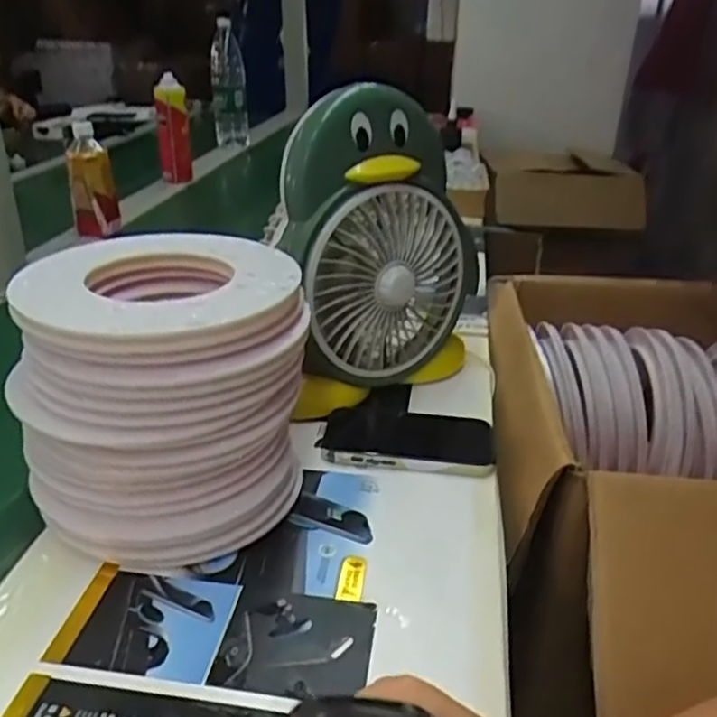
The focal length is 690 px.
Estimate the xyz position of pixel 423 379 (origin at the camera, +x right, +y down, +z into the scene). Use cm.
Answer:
(6.9, 2.2, 72.6)

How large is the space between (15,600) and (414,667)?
0.876 feet

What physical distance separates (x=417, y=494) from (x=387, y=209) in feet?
0.867

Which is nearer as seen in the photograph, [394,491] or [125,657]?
[125,657]

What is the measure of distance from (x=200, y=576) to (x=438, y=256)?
0.391 m

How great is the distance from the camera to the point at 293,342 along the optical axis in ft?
1.579

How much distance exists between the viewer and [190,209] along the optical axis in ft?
5.156

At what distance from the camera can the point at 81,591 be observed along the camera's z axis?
0.469 meters

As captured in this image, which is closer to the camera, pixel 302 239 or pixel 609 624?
pixel 609 624

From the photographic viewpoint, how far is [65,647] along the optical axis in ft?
1.409

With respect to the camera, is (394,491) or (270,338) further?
(394,491)

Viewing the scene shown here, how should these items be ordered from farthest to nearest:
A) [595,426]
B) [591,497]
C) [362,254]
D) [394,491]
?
[595,426], [362,254], [394,491], [591,497]

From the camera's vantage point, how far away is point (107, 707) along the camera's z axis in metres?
0.392

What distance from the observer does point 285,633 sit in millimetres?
443

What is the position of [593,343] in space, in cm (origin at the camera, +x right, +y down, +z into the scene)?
(28.0, -1.8, 82.0)

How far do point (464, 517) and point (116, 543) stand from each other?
0.868 ft

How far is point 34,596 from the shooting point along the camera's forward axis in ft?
1.516

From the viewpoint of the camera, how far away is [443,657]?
43.3 cm

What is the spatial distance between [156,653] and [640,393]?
620 mm

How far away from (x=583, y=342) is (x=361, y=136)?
373 millimetres

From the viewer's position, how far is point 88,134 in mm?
1142

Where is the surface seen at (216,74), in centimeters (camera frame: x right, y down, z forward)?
(-42.6, -85.1, 206.4)

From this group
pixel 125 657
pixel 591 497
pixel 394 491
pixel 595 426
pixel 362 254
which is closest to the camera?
pixel 125 657
